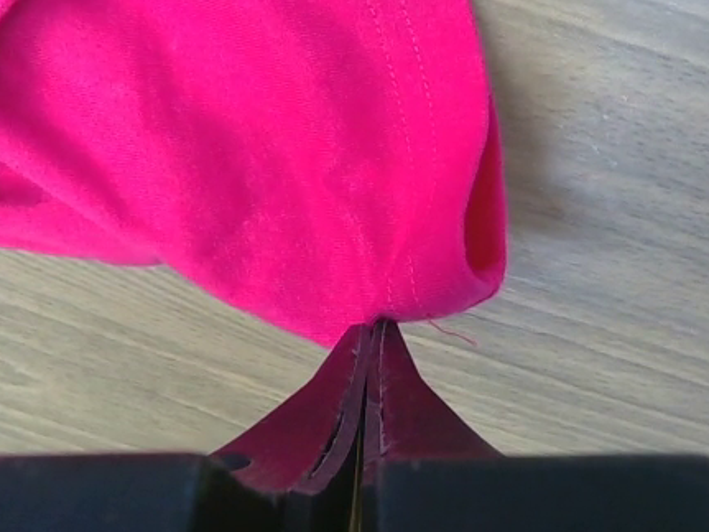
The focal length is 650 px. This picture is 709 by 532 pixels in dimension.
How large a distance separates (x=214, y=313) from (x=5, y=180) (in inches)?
2.71

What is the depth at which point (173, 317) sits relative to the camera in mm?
205

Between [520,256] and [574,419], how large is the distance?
0.193 feet

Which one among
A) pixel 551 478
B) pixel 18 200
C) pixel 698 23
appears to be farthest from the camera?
pixel 18 200

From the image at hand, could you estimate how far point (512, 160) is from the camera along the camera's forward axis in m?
0.159

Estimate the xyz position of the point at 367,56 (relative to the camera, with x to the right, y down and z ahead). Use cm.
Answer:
(0.3, -4.9, 15.2)

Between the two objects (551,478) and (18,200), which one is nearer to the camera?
(551,478)

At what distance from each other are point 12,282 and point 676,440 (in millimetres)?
212

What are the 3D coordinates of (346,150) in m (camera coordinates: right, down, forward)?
(-0.002, -0.029, 0.162)

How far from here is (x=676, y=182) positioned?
0.501 ft

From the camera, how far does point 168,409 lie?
226 mm

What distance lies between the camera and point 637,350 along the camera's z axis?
0.584 ft

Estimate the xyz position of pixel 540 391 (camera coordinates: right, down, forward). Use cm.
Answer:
(5.6, 3.7, 19.2)

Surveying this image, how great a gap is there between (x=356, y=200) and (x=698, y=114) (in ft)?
0.277

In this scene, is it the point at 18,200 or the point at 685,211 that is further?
the point at 18,200

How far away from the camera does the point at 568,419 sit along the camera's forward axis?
19.5 centimetres

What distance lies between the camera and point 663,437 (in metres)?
0.191

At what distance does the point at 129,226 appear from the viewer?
0.180 metres

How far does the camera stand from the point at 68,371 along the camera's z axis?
22.6 cm

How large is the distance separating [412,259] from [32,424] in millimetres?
164

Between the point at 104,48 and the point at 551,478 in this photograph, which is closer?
the point at 551,478

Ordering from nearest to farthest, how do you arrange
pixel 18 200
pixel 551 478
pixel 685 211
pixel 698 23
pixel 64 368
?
pixel 551 478 → pixel 698 23 → pixel 685 211 → pixel 18 200 → pixel 64 368

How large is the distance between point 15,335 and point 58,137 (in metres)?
0.084
